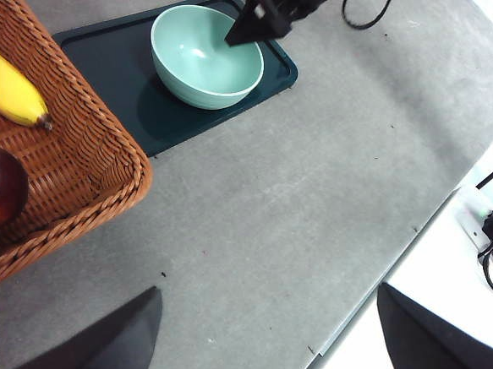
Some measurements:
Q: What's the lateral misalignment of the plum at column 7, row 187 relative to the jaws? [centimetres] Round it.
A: left: 19 centimetres
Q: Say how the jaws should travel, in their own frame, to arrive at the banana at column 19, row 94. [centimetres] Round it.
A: left: 21 centimetres, up: 4 centimetres and forward: 22 centimetres
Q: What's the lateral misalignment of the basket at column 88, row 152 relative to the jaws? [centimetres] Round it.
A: left: 16 centimetres
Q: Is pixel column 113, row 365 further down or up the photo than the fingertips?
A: down
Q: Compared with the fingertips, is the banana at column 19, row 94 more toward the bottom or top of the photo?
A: top
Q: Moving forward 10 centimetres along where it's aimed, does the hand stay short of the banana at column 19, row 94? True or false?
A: true
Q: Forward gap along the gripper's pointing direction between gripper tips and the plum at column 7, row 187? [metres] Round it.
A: about 0.16 metres
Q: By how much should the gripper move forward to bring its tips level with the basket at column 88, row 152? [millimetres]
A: about 229 millimetres
